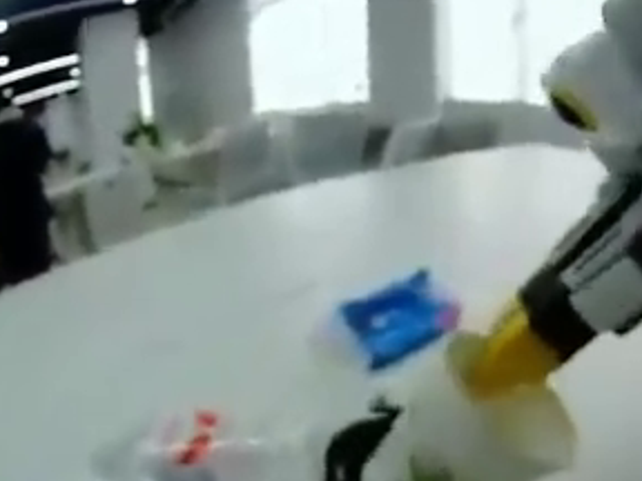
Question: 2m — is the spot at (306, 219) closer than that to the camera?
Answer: Yep

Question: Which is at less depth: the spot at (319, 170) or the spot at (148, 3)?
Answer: The spot at (319, 170)

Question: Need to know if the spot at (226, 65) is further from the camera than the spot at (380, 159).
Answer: Yep

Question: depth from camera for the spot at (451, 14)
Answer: 2.66m

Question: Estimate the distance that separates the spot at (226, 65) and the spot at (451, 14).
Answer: 2.87m

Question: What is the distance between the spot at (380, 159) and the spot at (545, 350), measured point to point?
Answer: 2.59m

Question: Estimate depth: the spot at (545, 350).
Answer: 0.17m

